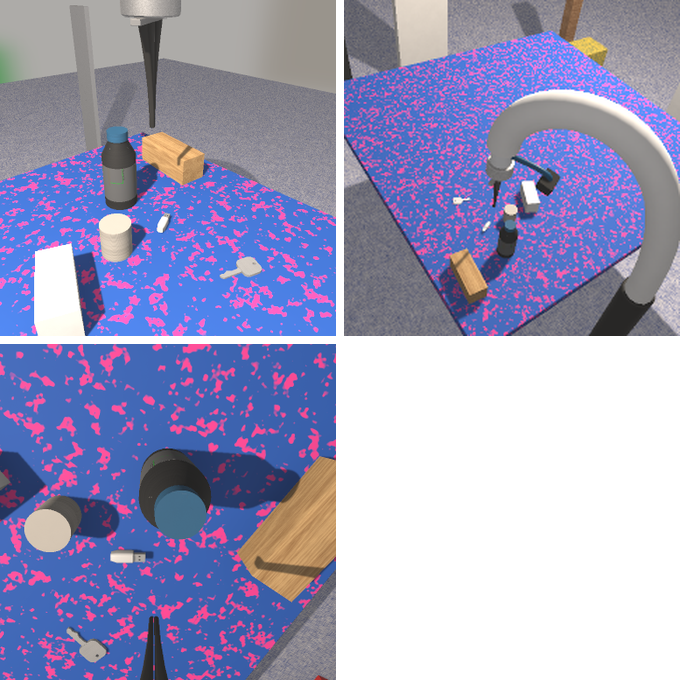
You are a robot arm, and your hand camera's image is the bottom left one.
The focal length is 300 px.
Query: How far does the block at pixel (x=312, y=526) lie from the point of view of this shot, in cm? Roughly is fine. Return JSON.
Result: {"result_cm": 27}
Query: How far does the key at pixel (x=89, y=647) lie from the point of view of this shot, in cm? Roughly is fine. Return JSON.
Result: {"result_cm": 34}
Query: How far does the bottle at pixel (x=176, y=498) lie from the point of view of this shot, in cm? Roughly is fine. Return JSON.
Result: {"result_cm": 17}
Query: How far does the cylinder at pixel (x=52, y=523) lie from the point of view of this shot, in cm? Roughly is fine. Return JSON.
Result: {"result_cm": 25}
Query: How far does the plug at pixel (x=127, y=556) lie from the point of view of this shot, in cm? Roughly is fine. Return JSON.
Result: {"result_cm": 30}
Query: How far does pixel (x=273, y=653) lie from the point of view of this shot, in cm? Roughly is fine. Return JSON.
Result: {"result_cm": 149}
